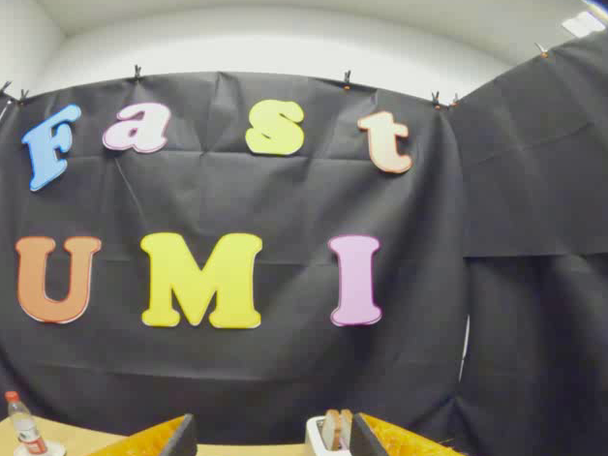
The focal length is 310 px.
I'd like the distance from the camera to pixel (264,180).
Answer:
It's 88.8 centimeters away.
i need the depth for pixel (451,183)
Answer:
99.5 centimeters.
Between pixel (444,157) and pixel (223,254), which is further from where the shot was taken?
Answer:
Pixel (444,157) is farther.
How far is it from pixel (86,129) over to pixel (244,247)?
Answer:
I get 72.1 centimeters.
